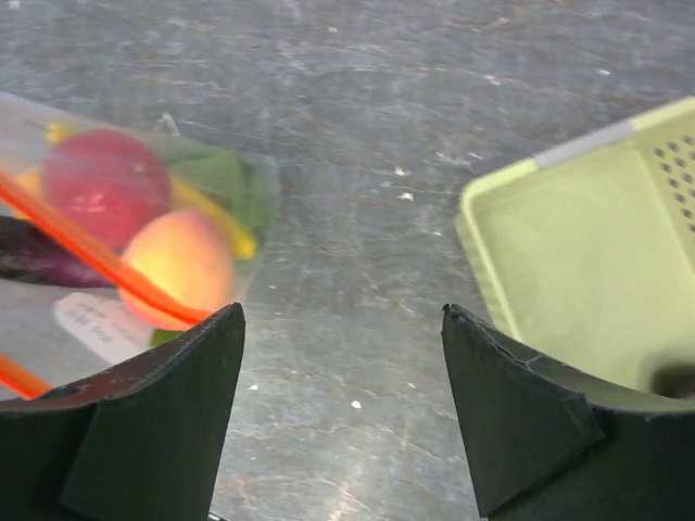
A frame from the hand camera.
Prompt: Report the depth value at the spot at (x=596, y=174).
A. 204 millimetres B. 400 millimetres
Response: B

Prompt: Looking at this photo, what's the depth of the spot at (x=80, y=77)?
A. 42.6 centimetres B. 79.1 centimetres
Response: A

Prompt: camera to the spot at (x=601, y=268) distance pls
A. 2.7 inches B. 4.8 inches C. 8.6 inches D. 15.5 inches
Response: D

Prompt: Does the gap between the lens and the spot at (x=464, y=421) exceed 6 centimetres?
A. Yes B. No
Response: A

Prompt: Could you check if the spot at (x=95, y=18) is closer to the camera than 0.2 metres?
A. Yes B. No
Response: B

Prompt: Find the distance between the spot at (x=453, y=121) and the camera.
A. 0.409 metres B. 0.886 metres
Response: A

